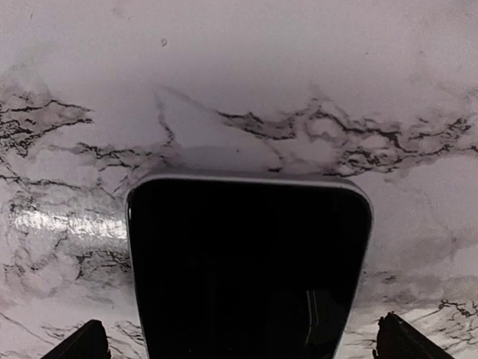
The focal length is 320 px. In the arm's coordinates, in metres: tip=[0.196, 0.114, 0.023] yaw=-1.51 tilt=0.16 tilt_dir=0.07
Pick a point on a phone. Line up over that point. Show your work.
Phone: at (246, 262)
Going straight down, the gripper lands at: (243, 327)
Error right in the image ~ 0.001 m
Error up in the image ~ 0.028 m
Image right, in the arm's axes = (cos(yaw), sin(yaw)) = (cos(-1.51), sin(-1.51)) = (0.061, -0.998)
Image up, in the arm's axes = (-sin(yaw), cos(yaw)) = (0.998, 0.061)
Move = error right * image right + error up * image up = 0.001 * (0.061, -0.998) + 0.028 * (0.998, 0.061) = (0.028, 0.001) m
Goal = tip + move = (0.196, 0.114) + (0.028, 0.001) = (0.224, 0.115) m
Distance to move = sqrt(0.028**2 + 0.001**2) = 0.028 m
Already lined up (within 0.02 m)? 0.028 >= 0.02, so no
